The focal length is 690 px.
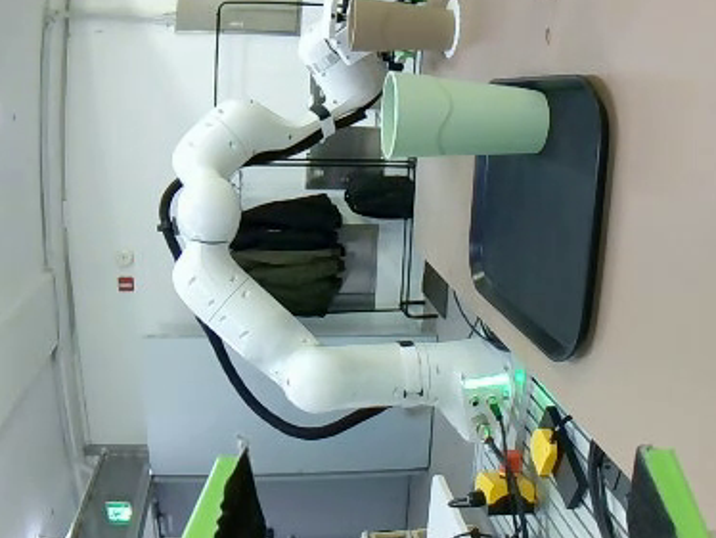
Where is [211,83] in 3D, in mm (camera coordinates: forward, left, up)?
(4261, 948, 1181)

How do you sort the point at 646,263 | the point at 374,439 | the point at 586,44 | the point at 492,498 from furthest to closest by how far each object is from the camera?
1. the point at 374,439
2. the point at 492,498
3. the point at 586,44
4. the point at 646,263

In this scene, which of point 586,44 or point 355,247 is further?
point 355,247

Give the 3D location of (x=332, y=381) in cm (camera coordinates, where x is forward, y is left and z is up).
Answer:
(107.0, 4.2, -17.6)

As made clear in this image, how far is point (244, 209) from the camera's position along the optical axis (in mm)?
4386

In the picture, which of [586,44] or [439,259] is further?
[439,259]

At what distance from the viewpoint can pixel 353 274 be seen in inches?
187.03

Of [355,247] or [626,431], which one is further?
[355,247]

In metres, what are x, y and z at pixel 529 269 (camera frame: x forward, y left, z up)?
(0.720, -0.182, 0.000)

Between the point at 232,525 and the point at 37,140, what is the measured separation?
4222 millimetres

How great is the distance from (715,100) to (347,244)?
14.168 feet

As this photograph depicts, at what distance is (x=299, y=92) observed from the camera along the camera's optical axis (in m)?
4.350

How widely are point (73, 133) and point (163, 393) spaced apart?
179.3 centimetres

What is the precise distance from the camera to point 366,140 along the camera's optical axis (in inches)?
175.61

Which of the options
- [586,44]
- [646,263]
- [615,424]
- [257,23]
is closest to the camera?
[646,263]

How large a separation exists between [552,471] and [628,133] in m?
0.596

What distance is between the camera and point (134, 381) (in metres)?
4.637

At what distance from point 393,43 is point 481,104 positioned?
0.410m

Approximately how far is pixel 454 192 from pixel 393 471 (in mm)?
4185

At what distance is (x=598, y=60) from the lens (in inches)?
21.92

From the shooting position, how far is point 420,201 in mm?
1251

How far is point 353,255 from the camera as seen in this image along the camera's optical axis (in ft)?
15.504

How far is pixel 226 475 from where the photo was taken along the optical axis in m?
0.130
